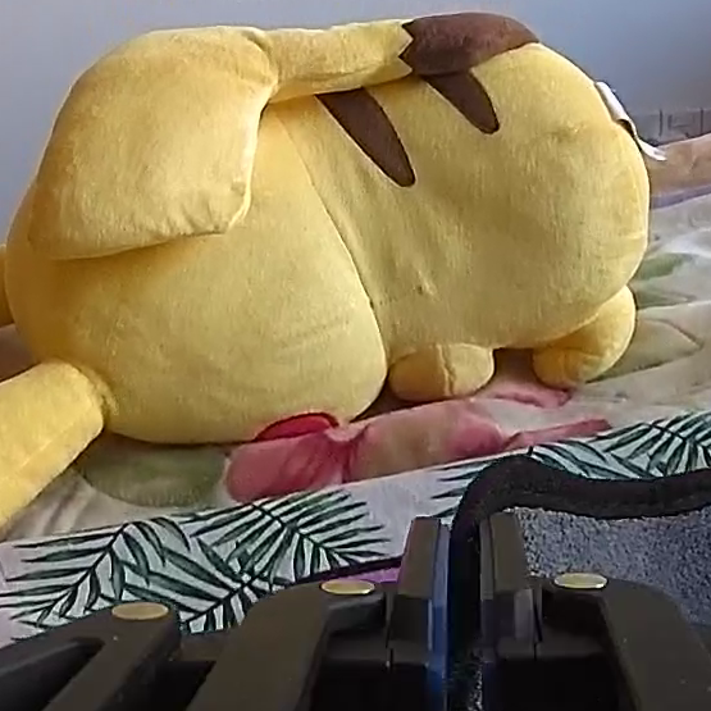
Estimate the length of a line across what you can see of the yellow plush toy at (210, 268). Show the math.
Real span ~ 22.5 cm
Edges: (146, 36), (256, 433)
Span in the image = sqrt((256 - 146)**2 + (433 - 36)**2) = 412 px
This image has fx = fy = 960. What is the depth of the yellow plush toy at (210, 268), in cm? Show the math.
Distance from the camera = focal length * real span / span in the image = 960 * 22.5 / 412 = 52.4 cm
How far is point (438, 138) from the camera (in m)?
0.53
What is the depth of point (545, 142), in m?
0.54
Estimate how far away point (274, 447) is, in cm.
50.3
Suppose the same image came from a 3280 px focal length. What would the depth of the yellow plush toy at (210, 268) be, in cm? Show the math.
Distance from the camera = focal length * real span / span in the image = 3280 * 22.5 / 412 = 179.1 cm
